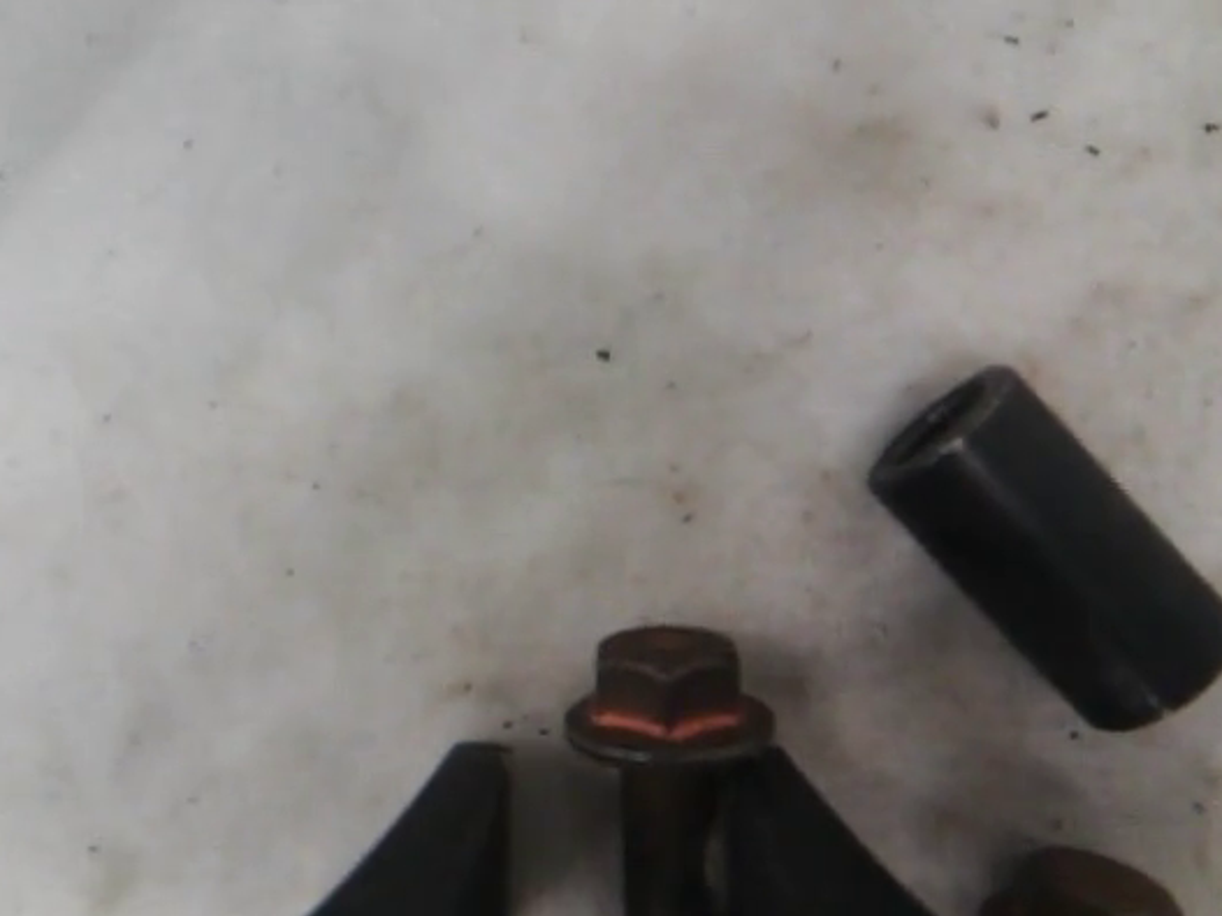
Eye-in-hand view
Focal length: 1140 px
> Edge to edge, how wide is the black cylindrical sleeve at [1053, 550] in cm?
1.7 cm
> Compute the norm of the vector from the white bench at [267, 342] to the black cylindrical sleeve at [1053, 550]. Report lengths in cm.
8.0 cm
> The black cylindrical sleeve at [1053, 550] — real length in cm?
3.6 cm
